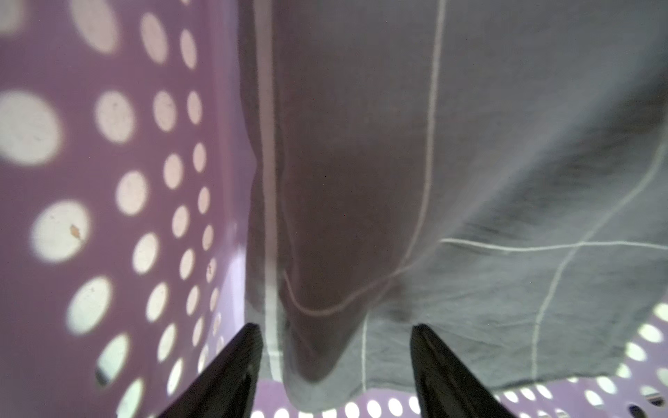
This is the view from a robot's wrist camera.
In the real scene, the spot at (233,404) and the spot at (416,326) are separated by 6.9 cm, point to point.
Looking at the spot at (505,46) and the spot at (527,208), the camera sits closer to the spot at (505,46).
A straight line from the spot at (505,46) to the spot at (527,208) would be 5.6 cm long.
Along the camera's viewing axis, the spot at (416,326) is 9.1 cm out.
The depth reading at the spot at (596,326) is 11.0 cm.
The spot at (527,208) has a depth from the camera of 8.9 cm.
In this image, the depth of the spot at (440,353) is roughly 7.6 cm.
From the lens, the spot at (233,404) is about 7.7 cm away.
